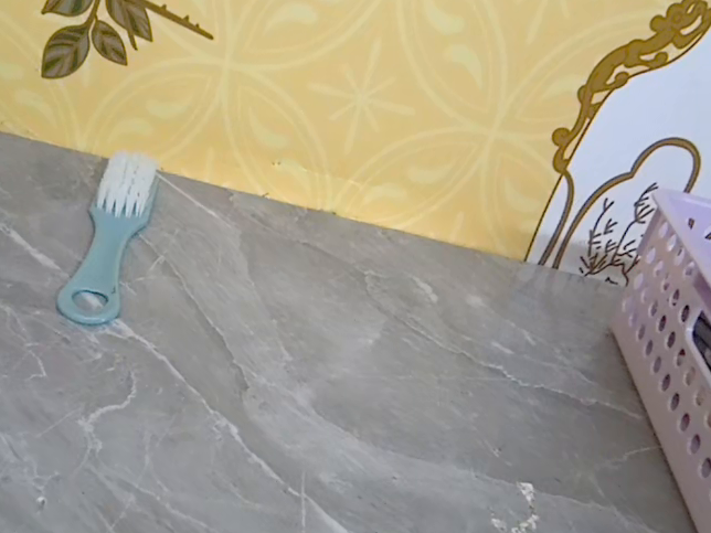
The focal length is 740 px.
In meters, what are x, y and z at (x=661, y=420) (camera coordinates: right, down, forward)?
(0.150, 0.075, 0.393)

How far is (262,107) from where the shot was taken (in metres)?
0.516

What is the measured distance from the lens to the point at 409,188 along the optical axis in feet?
1.788

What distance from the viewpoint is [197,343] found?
0.353m

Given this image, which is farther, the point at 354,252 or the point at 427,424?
the point at 354,252

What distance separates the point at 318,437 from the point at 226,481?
52 mm

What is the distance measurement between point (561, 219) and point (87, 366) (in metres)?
0.367

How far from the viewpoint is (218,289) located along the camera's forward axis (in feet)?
1.306

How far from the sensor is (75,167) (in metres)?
0.467

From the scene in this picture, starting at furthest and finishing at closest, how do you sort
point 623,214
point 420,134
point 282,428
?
point 623,214 > point 420,134 > point 282,428

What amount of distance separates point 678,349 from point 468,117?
0.207 meters

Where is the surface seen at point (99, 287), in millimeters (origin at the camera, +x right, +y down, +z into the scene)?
(-132, 10, 366)

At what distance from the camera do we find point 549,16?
1.649ft

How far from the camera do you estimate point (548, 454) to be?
0.358 m

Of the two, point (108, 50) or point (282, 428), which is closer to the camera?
point (282, 428)

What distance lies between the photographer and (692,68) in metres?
0.524

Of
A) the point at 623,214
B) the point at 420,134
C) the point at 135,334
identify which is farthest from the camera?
the point at 623,214

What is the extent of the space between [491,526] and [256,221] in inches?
9.67

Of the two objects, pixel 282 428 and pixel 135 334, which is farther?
pixel 135 334

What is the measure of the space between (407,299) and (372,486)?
15.4cm

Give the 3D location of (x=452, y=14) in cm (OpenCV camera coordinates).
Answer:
(5.5, -14.4, 49.8)

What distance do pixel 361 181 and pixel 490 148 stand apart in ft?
0.292

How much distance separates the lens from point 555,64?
516 millimetres
